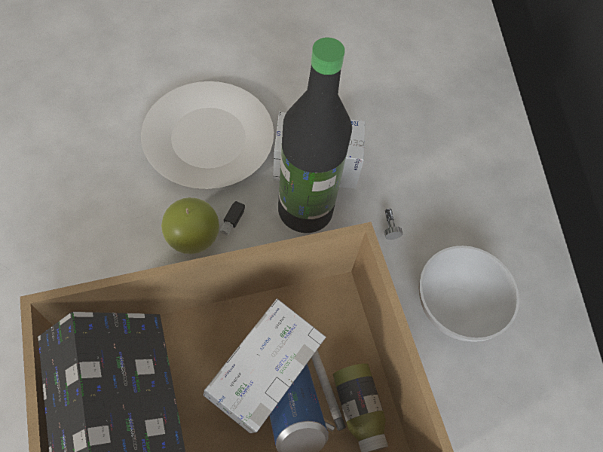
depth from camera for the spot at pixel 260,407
22.6 in
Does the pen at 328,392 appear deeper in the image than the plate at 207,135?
No
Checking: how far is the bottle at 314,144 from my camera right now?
24.3 in
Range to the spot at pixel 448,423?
27.1 in
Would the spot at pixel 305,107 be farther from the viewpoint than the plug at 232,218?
No
